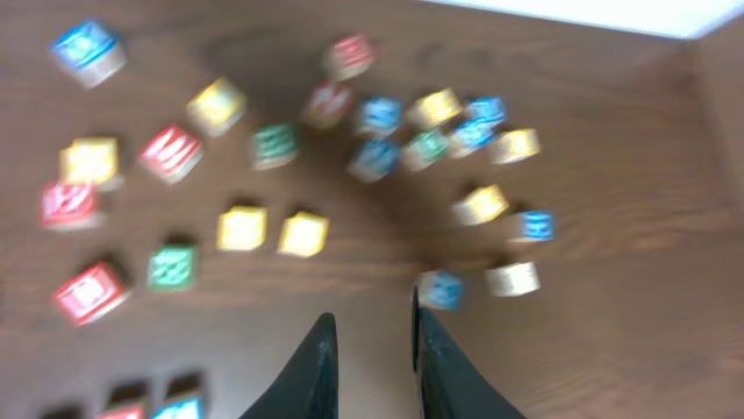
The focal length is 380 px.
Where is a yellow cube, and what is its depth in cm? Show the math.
Location: (306, 227)
Endpoints: (299, 255), (309, 213)
Apparent size = sqrt((309 - 299)^2 + (255 - 213)^2) = 43 px
Physical size ≈ 3.9 cm
Distance = focal length * physical size / apparent size = 380 * 3.9 / 43 = 34.5 cm
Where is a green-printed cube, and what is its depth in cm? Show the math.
Location: (171, 272)
Endpoints: (172, 244), (172, 290)
Apparent size = 290 - 244 = 46 px
Physical size ≈ 3.6 cm
Distance = focal length * physical size / apparent size = 380 * 3.6 / 46 = 29.7 cm
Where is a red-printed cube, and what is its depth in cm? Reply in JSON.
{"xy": [171, 153], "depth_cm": 31.9}
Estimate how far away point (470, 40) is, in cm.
49.7
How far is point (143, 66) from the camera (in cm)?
35.6
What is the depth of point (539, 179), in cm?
48.4
